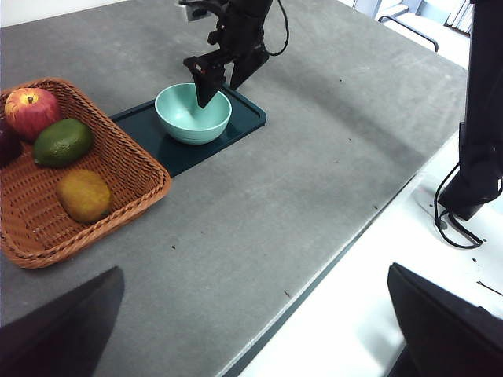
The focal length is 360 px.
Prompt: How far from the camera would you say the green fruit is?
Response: Around 18.8 inches.

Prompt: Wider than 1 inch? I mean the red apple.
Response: Yes.

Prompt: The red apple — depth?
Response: Around 18.9 inches.

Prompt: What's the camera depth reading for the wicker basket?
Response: Around 17.3 inches.

